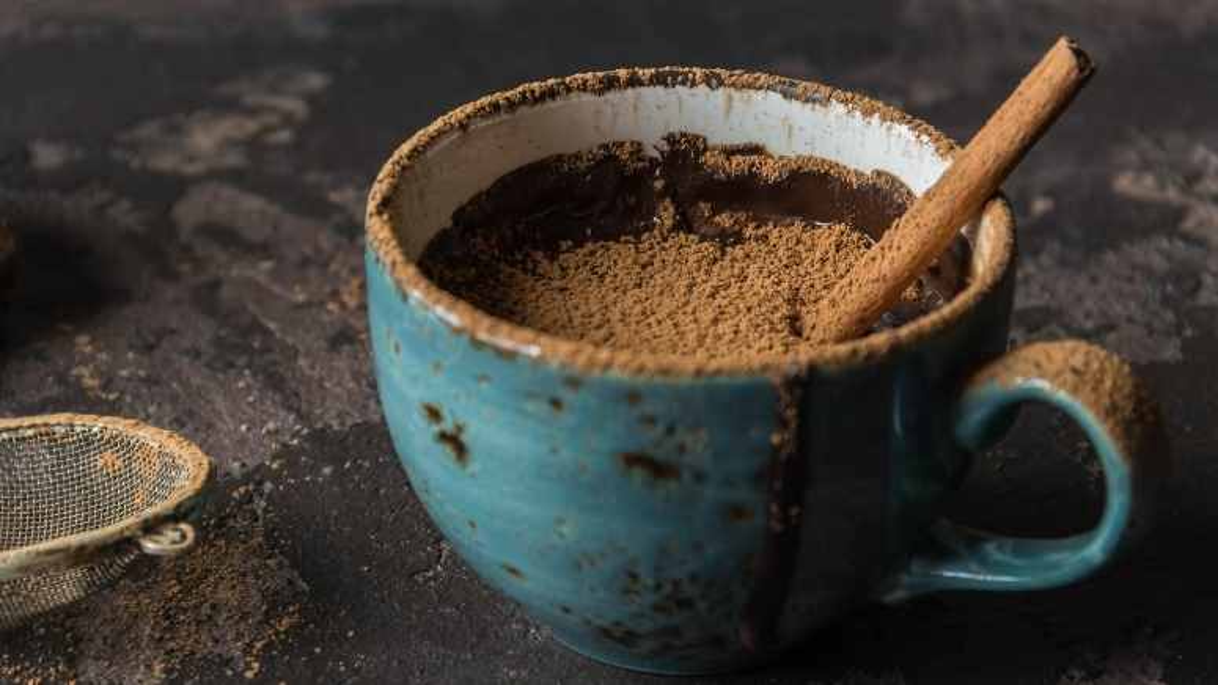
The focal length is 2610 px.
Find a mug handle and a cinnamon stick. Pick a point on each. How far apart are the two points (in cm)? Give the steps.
Mug handle: at (1110, 439), depth ≈ 36.3 cm
Cinnamon stick: at (953, 197), depth ≈ 39.1 cm
Gap across the image ≈ 4.0 cm
Depth gap = 39.1 - 36.3 = 2.8 cm
Total distance = √(gap across the image² + depth gap²) = √(4.0² + 2.8²) = 4.9 cm
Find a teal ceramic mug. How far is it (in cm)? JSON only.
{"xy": [725, 440], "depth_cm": 35.7}
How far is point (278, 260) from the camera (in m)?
0.528
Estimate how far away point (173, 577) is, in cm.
43.3
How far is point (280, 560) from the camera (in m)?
0.438
